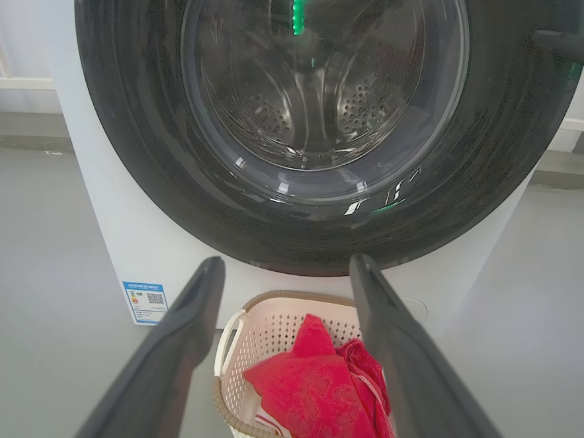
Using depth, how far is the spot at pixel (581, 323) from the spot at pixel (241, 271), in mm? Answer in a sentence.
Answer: As the crow flies, the spot at pixel (581, 323) to the spot at pixel (241, 271) is 731 millimetres.
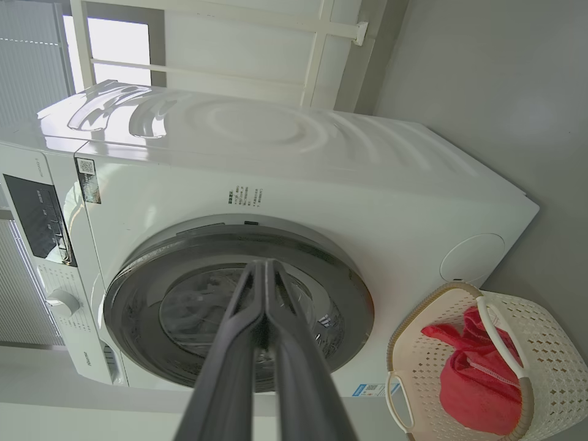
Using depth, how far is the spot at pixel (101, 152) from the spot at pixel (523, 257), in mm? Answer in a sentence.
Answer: As the crow flies, the spot at pixel (101, 152) to the spot at pixel (523, 257) is 666 millimetres.
